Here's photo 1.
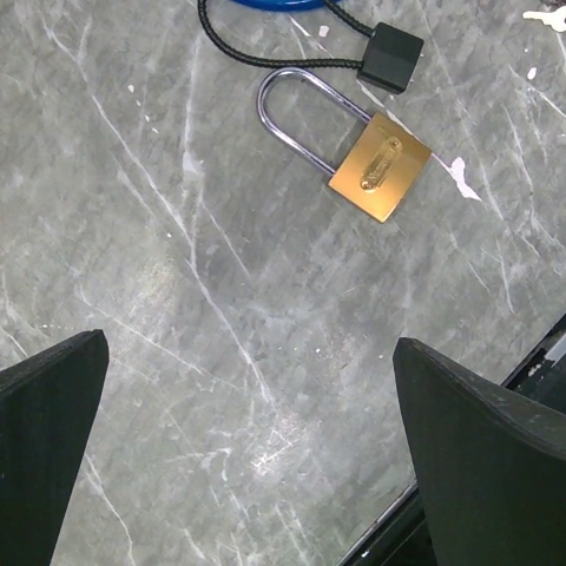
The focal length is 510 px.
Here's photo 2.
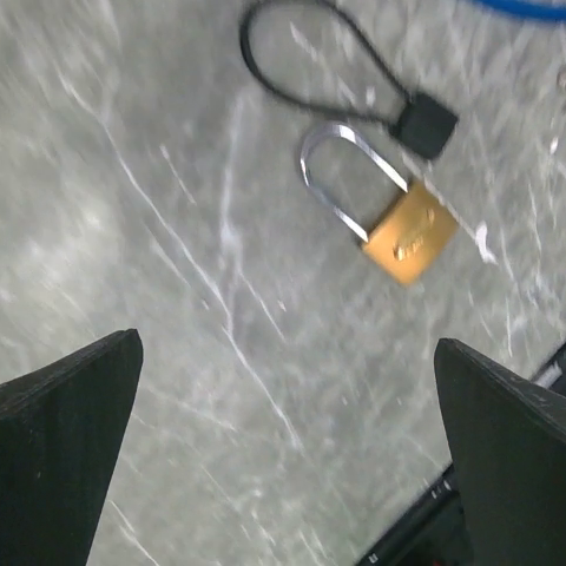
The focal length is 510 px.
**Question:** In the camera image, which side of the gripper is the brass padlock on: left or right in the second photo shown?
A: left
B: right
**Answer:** B

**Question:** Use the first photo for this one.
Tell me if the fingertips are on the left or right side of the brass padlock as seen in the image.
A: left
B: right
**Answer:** A

